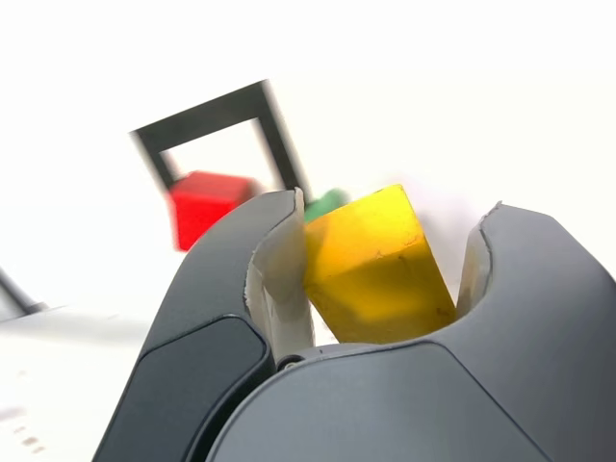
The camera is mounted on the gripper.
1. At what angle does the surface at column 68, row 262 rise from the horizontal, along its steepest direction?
0°
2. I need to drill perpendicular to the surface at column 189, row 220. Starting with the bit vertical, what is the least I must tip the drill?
1°
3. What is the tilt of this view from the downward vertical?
28°
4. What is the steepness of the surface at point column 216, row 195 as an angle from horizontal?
88°
